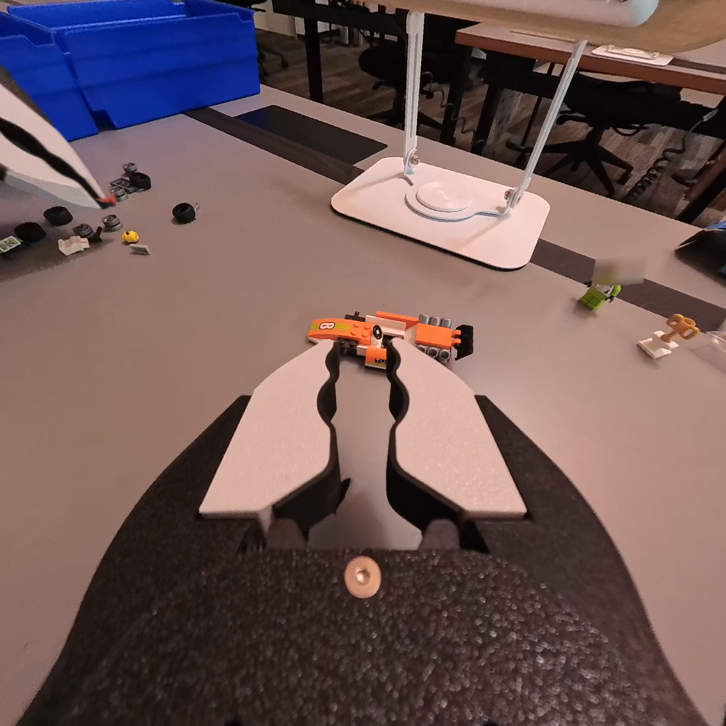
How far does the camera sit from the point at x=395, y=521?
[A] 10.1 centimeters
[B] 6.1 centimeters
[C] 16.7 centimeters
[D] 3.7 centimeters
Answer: C
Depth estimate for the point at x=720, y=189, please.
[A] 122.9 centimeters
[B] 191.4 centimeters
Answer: A
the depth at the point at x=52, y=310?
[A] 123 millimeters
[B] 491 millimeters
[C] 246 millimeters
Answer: C
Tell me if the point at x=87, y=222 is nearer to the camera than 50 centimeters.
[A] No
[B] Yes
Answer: B
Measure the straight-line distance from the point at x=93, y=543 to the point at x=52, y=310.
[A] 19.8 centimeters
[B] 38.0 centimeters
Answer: A
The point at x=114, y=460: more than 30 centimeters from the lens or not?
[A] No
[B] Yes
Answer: A
